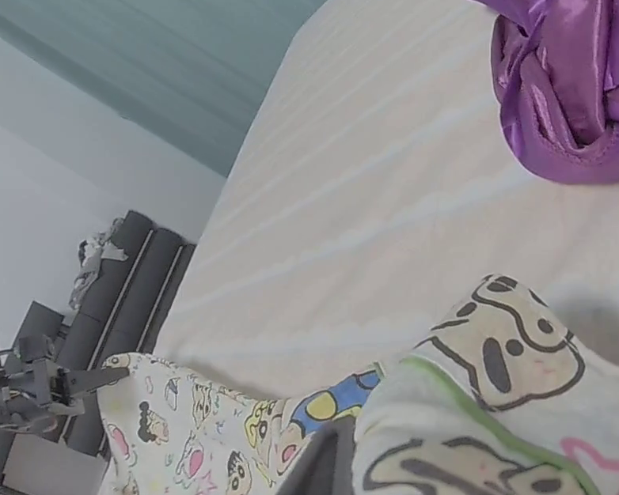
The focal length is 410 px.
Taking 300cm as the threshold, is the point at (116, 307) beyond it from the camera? no
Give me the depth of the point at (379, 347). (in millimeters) 228mm
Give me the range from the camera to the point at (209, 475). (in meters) 0.30m
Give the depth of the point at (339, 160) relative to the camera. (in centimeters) 40cm
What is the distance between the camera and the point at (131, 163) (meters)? 2.21m
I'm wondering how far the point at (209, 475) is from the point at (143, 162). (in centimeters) 223cm
